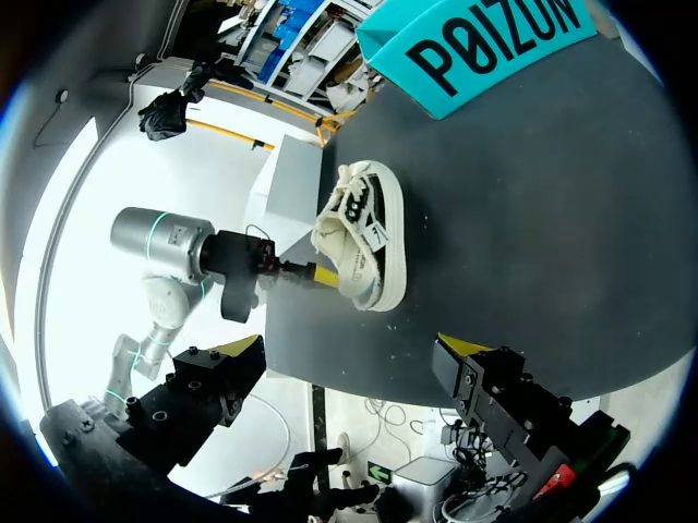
farther from lens, the point at x=311, y=160 or the point at x=393, y=343:
the point at x=311, y=160
range delta the point at x=166, y=208 minus the point at x=470, y=213:
107.7 centimeters
viewer distance to the point at x=508, y=281:
19.5 centimeters
the point at x=189, y=331 depth value:
126.2 centimeters
